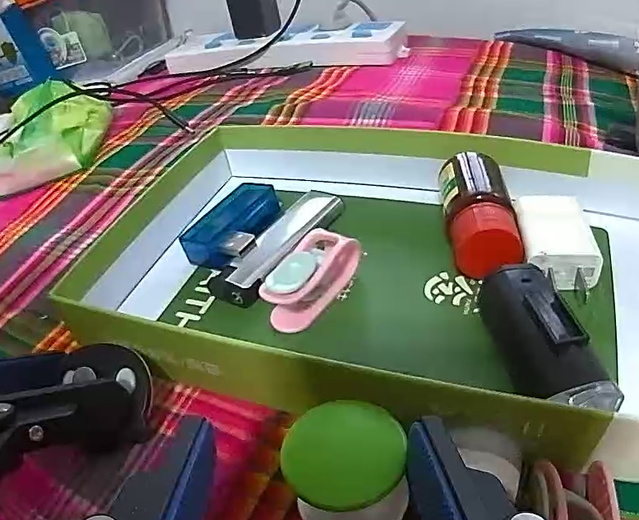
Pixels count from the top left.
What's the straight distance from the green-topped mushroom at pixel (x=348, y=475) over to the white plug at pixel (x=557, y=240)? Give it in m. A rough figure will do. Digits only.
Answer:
0.13
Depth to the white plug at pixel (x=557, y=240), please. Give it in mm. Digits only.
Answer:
187
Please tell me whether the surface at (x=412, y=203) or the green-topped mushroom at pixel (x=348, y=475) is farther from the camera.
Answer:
surface at (x=412, y=203)
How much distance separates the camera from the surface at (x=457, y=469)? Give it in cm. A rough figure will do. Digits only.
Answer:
9
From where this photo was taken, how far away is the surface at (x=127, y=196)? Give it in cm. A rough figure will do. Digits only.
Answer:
31
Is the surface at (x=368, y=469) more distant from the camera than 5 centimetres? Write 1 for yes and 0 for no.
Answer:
1
